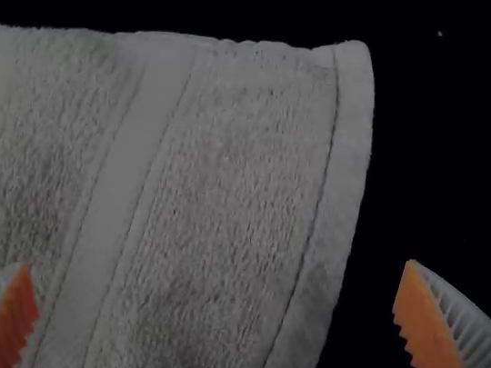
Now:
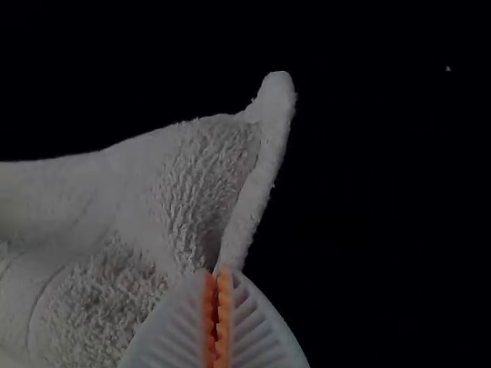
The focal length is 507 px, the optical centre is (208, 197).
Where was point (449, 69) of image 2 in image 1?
[441, 34]
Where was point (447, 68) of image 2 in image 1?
[439, 33]
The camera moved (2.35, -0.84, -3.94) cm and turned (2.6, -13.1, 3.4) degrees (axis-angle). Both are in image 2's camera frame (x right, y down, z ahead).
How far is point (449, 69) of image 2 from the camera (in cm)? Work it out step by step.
In image 1: (441, 34)
Lens distortion: too large to triangulate
Estimated depth ≈ 19.0 cm
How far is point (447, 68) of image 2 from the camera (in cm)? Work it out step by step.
In image 1: (439, 33)
Lens distortion: too large to triangulate
Estimated depth ≈ 19.1 cm
